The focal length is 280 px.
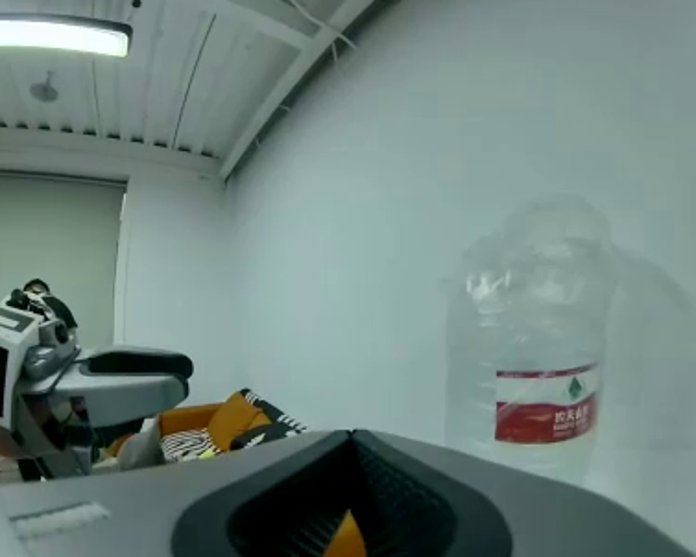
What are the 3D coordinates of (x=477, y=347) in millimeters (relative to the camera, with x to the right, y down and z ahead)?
(185, 98, 371)

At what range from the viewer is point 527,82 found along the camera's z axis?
0.641 metres

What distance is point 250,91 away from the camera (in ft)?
6.143

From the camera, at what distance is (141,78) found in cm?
154.1

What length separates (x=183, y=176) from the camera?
2.604 metres

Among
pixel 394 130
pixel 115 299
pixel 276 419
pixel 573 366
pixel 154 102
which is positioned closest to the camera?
pixel 573 366

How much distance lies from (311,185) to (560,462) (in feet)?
5.062

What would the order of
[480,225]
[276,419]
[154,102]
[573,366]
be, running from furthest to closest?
[154,102] → [276,419] → [480,225] → [573,366]

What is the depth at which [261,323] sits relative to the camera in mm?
1940

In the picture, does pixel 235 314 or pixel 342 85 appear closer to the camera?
pixel 342 85

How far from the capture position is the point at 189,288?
2.495 m

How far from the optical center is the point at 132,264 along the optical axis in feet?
7.367

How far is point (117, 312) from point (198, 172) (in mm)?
1603

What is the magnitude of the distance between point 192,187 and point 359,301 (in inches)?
97.16

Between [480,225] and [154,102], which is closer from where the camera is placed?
[480,225]

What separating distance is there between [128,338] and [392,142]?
2649 mm

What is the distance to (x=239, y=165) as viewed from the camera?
106.83 inches

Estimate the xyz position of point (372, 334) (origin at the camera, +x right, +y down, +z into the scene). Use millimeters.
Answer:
(93, 219, 1069)

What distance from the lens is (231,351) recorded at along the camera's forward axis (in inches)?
97.86

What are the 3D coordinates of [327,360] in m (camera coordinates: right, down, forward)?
(-0.097, 0.388, 1.285)

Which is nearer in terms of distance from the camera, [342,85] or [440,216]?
[440,216]

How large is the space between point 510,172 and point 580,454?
2.255 feet

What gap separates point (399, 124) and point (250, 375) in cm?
197.7
